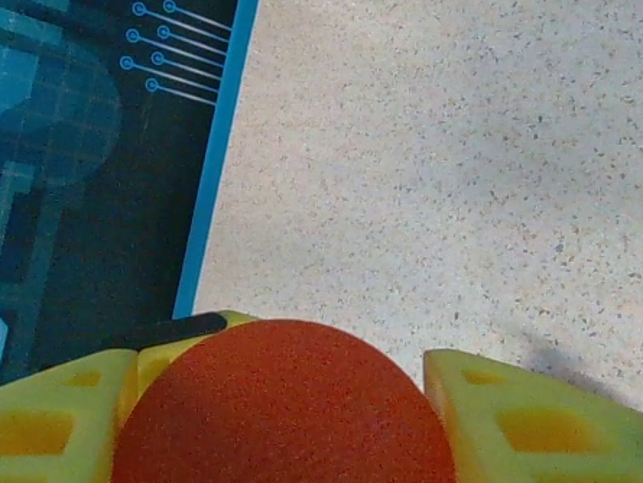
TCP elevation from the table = 267mm.
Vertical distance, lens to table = 324mm.
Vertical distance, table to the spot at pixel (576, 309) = 0mm.
